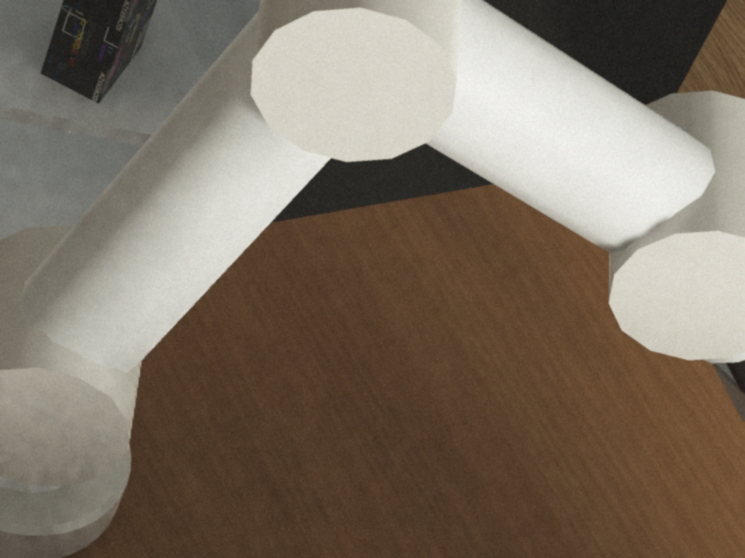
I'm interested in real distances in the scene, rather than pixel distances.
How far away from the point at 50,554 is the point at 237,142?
342 mm

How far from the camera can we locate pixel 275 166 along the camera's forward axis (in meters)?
1.48

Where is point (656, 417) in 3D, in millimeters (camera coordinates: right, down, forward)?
(193, 94, 1937)

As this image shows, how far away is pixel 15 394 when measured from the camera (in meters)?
1.60

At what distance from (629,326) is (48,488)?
0.36 m

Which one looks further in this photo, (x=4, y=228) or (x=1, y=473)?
(x=4, y=228)

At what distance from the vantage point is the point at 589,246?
79.91 inches

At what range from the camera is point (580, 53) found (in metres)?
3.33

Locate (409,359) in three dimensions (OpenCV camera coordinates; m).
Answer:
(0.025, 0.054, 1.903)

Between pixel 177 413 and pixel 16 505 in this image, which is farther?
pixel 177 413

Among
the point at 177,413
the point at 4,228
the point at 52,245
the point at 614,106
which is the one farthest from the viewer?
the point at 4,228

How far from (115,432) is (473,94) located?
1.025ft

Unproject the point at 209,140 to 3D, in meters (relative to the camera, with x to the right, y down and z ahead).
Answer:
(-0.085, -0.072, 1.486)

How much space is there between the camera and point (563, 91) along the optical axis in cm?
148.8

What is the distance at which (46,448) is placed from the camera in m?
1.63

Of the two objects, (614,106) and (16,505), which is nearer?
(614,106)

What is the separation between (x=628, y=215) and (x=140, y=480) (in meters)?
0.40

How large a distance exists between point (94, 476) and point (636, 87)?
5.806ft

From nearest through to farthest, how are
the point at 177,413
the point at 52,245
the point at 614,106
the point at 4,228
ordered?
the point at 614,106
the point at 52,245
the point at 177,413
the point at 4,228

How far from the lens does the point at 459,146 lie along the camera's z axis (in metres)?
1.48

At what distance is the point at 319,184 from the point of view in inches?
120.08

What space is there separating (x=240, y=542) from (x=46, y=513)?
136mm

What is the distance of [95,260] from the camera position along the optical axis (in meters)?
1.56
